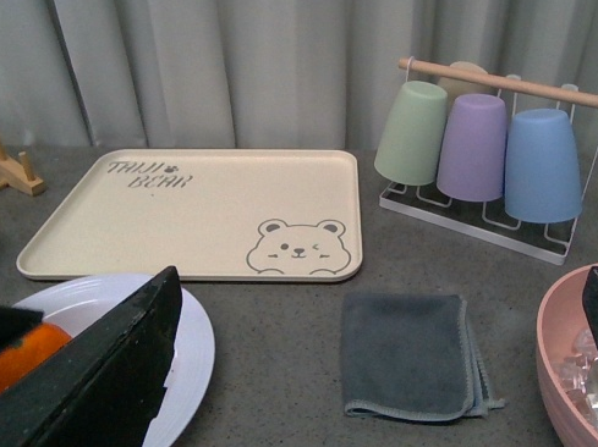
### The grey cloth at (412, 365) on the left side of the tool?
No

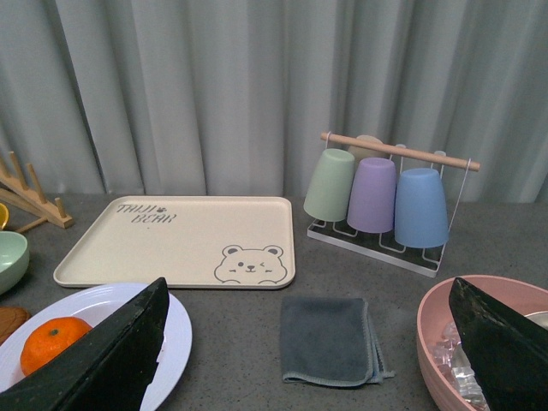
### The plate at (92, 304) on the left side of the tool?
Yes

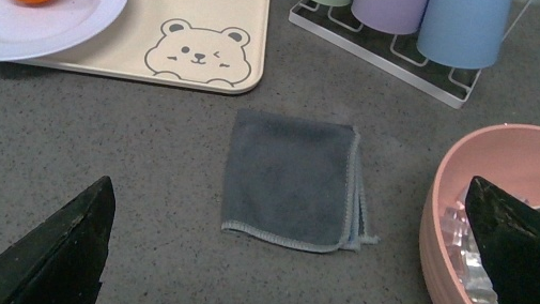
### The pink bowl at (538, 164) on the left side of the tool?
No

